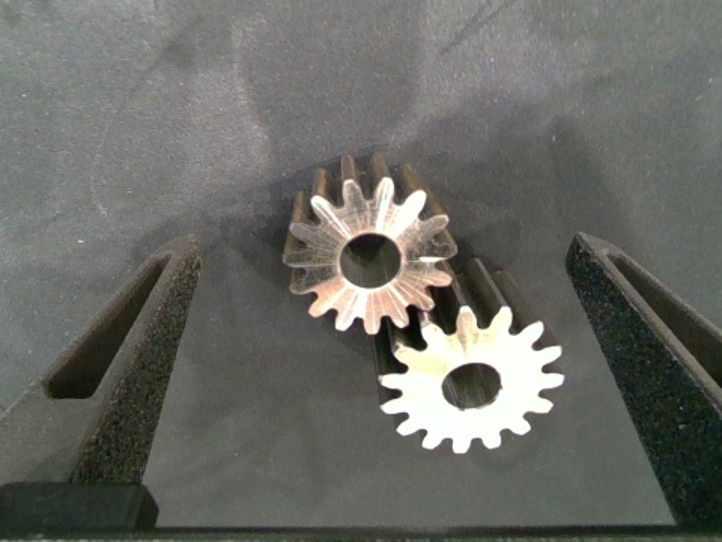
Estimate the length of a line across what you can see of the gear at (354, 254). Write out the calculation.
Actual size ≈ 3.9 cm
Endpoints: (300, 295), (429, 198)
Apparent size = √((429 - 300)² + (295 - 198)²) = 161 px
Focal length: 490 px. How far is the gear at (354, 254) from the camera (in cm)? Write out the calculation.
Depth = focal length × actual size / apparent size = 490 × 3.9 / 161 = 11.9 cm
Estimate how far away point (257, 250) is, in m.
0.14
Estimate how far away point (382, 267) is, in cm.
12.6
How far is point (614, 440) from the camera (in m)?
0.18
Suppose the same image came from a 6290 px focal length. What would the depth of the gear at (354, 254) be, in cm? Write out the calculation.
Depth = focal length × actual size / apparent size = 6290 × 3.9 / 161 = 152.4 cm
